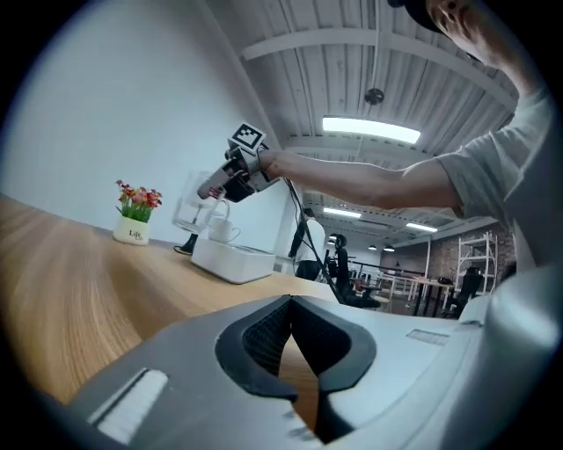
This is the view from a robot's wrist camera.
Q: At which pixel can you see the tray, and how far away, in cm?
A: (234, 262), 31.3 cm
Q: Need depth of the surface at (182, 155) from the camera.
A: approx. 85.0 cm
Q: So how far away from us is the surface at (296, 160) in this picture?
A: approx. 27.8 cm
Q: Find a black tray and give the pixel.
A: not visible
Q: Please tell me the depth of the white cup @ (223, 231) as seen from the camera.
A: approx. 37.9 cm
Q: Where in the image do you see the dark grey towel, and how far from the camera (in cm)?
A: not visible
